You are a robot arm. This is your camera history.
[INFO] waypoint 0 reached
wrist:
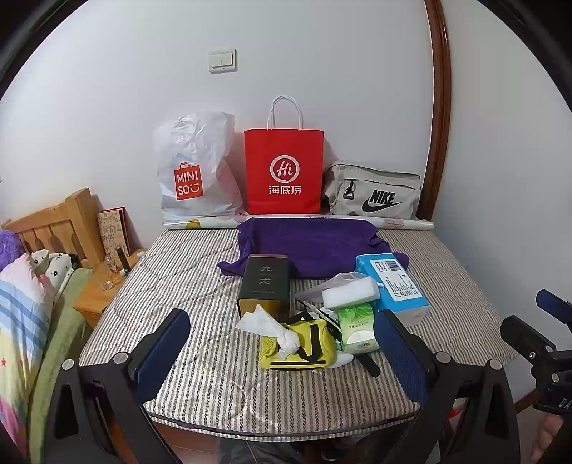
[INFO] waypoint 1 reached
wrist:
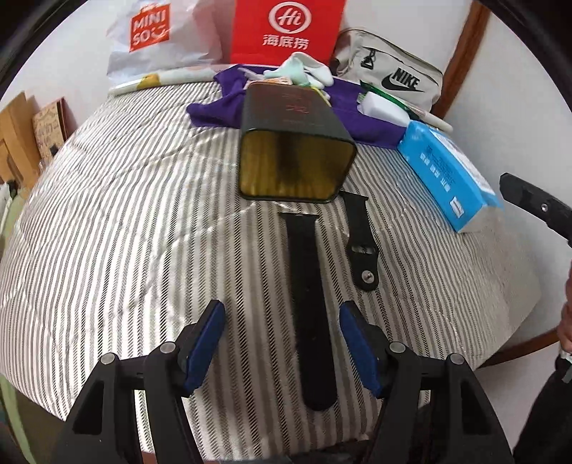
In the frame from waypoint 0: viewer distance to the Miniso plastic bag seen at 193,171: 541 mm
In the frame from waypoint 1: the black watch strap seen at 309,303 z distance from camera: 133 mm
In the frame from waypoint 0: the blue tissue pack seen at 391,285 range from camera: 343 mm
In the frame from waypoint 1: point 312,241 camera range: 158 mm
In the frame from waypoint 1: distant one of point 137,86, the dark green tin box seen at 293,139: point 137,86
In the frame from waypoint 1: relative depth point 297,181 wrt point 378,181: -59 mm
